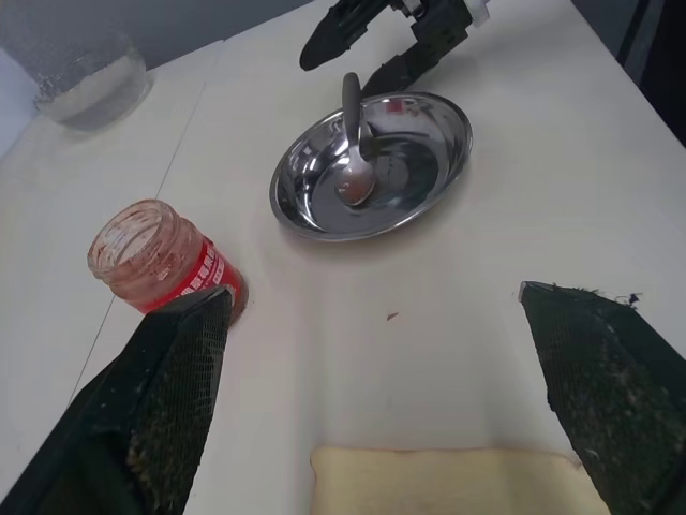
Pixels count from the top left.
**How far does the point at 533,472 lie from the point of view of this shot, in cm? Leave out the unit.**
15.7

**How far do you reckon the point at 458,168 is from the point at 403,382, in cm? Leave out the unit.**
12.6

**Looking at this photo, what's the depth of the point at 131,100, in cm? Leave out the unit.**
60.3

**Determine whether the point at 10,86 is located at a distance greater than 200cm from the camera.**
No.

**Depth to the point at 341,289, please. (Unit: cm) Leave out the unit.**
25.8

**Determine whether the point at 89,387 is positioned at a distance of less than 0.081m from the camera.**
Yes.

